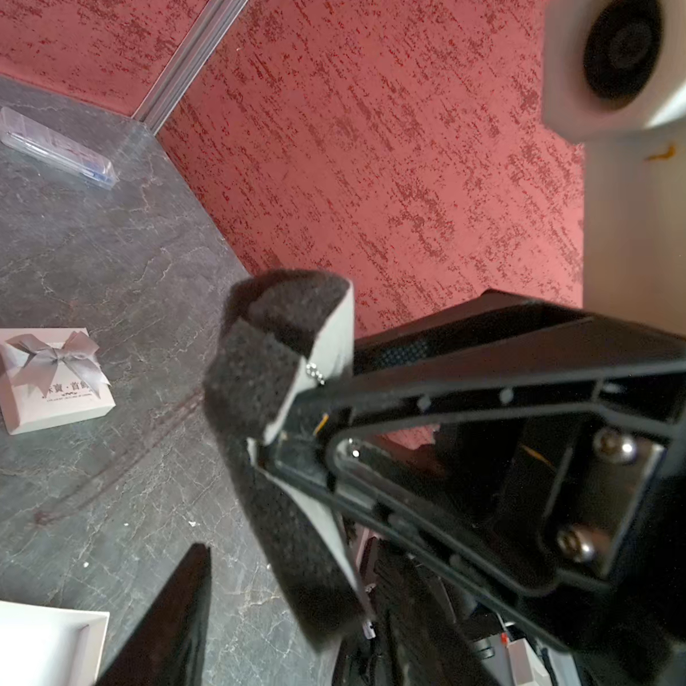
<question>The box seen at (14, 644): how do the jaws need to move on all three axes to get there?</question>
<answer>left: 159 mm, down: 155 mm, forward: 60 mm</answer>
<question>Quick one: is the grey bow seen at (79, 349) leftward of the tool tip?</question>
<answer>yes</answer>
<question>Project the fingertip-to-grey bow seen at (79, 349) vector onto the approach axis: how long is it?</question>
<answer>223 mm</answer>
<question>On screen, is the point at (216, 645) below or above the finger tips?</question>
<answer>below</answer>
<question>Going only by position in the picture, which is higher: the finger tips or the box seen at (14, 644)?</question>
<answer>the finger tips</answer>
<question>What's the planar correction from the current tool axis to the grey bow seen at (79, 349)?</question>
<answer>left: 179 mm, down: 64 mm</answer>
